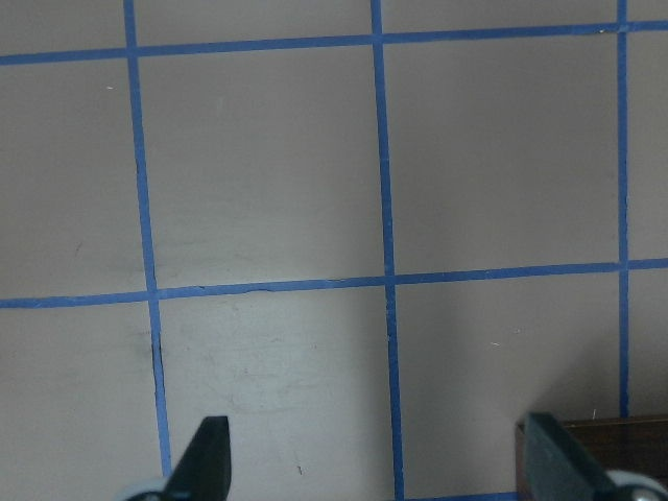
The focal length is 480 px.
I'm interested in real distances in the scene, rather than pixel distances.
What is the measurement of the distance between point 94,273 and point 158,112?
6.91 inches

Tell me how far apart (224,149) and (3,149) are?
220 millimetres

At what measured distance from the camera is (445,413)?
0.51 meters

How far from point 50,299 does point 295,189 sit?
0.898 feet

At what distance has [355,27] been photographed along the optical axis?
0.48m

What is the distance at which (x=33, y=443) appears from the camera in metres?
0.50

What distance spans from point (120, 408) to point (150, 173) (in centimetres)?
24.5

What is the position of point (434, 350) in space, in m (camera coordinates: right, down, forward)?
(0.100, 0.104, 0.501)

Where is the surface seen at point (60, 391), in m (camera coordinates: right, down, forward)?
(-0.288, 0.147, 0.498)

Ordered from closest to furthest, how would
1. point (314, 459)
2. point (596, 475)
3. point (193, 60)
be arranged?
1. point (596, 475)
2. point (193, 60)
3. point (314, 459)

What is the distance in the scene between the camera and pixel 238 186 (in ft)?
1.59

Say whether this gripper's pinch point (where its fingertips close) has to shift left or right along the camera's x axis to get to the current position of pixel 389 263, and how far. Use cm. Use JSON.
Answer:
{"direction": "right", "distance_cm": 4.1}

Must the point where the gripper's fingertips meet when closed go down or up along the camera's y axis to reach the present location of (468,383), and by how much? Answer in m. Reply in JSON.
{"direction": "down", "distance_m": 0.081}

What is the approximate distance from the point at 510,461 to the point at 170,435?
35.9 centimetres

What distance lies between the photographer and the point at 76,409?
49.9cm

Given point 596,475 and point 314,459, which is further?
point 314,459

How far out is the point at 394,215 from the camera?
490 millimetres

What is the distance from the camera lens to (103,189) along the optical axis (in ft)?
1.59

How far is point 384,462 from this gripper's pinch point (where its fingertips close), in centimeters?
38.8

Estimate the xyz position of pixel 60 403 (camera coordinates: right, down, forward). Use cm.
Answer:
(-28.9, 15.9, 49.9)

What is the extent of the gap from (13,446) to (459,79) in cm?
59.4

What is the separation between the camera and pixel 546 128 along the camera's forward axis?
0.48 meters

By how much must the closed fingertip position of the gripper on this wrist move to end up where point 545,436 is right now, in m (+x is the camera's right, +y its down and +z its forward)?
(0.045, -0.007, -0.028)

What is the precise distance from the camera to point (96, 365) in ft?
1.63

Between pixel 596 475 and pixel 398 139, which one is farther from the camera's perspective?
pixel 398 139

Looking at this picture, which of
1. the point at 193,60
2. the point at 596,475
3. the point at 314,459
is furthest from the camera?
the point at 314,459
